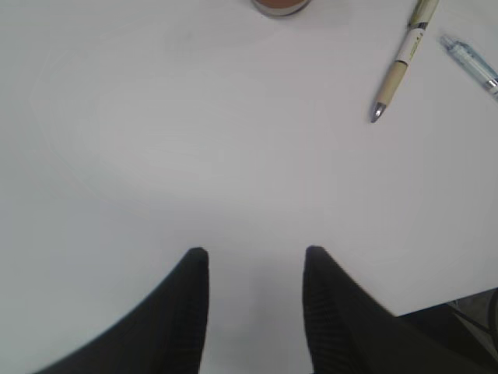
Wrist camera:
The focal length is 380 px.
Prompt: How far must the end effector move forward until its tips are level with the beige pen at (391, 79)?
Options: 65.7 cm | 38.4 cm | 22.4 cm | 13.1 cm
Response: 22.4 cm

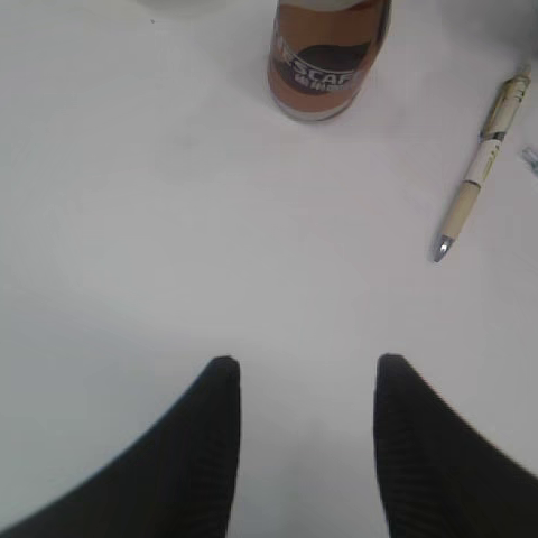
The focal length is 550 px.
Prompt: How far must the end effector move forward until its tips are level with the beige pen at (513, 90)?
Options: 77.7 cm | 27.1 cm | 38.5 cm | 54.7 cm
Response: 27.1 cm

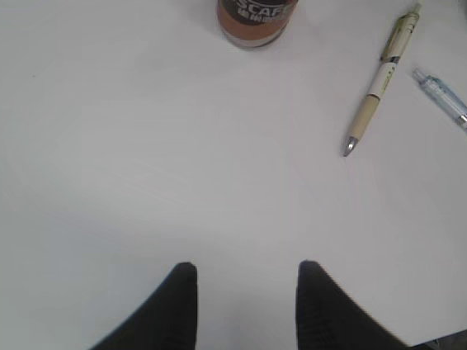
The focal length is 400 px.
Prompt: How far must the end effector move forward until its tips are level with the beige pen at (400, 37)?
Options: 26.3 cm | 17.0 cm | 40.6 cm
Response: 26.3 cm

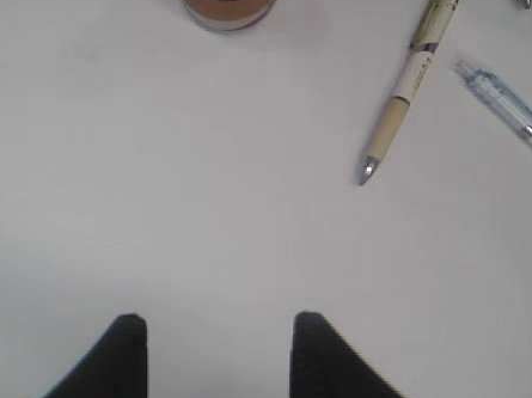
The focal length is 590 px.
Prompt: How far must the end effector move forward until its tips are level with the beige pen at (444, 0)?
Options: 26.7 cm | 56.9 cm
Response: 26.7 cm

